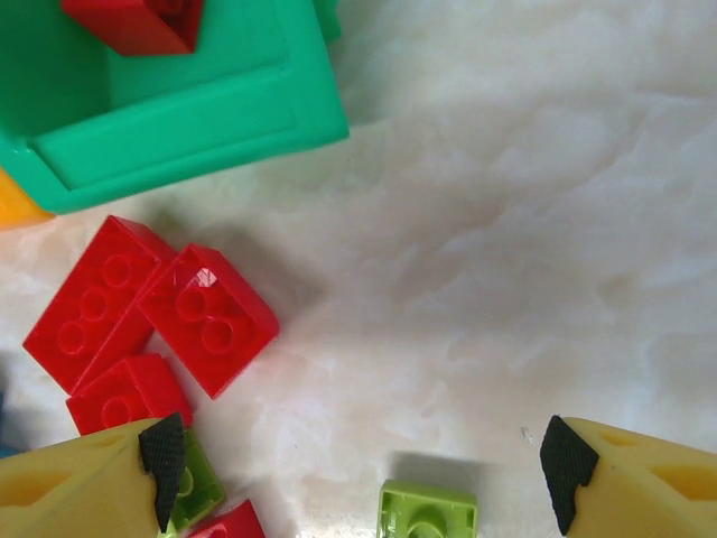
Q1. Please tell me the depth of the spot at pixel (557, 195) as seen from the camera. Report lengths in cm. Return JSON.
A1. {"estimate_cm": 15.5}

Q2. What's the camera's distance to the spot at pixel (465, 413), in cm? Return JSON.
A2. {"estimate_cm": 15.5}

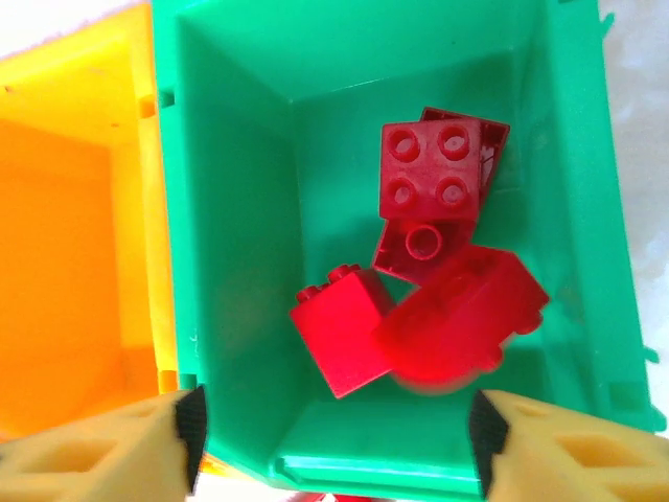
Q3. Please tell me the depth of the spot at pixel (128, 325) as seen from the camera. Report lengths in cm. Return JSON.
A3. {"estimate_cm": 23.5}

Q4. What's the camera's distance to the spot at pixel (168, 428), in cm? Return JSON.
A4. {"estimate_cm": 8.0}

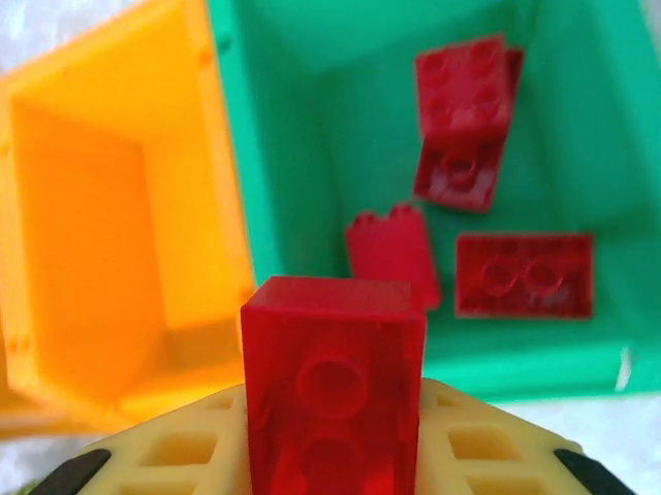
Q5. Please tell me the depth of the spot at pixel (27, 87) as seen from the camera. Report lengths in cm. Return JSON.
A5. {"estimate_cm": 18.2}

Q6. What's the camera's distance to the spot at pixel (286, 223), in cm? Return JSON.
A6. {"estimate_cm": 14.3}

